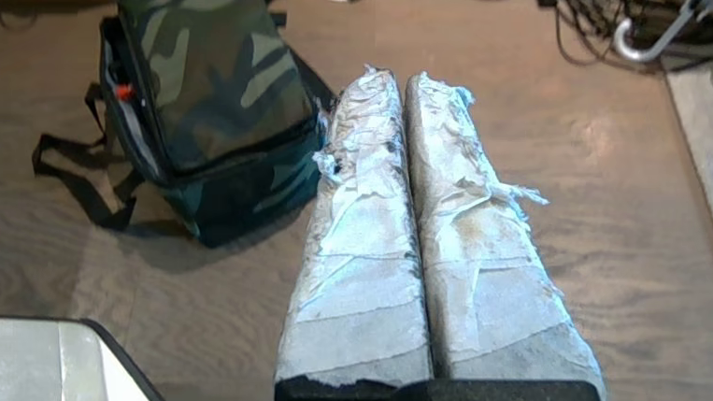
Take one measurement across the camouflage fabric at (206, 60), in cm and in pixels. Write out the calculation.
Physical size ≈ 17.0 cm
Edges: (145, 85), (277, 32)
Apparent size = √((277 − 145)² + (85 − 32)²) = 142 px
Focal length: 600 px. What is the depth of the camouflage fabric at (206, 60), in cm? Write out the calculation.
Distance from the camera = focal length × physical size / apparent size = 600 × 17.0 / 142 = 71.8 cm
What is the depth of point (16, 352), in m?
0.468
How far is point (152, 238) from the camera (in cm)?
79.0
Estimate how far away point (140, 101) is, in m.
0.733
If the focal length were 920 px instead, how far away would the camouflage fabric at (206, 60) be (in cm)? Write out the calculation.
Distance from the camera = focal length × physical size / apparent size = 920 × 17.0 / 142 = 110.1 cm
